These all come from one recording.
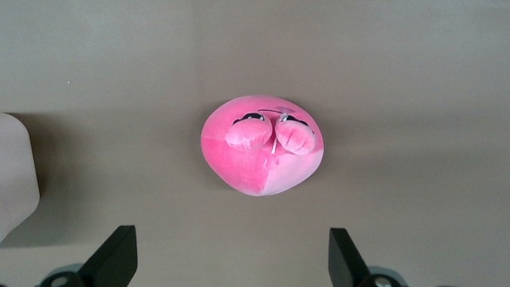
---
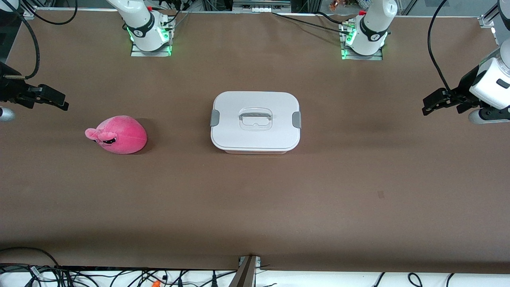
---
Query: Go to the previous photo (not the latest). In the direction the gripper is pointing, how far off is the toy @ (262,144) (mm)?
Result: 257 mm
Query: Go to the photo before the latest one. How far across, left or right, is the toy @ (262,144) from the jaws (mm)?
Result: 19 mm right
